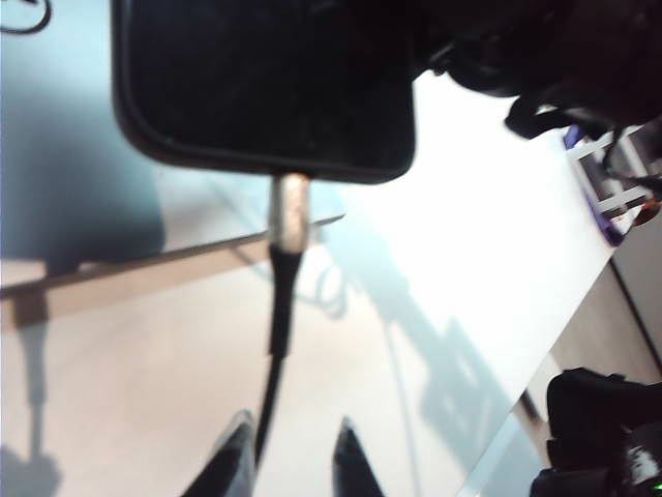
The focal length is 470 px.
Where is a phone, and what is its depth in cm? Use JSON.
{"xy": [235, 85], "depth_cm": 10.6}
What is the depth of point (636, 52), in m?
0.178
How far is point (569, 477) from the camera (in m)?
0.378
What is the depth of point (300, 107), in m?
0.115
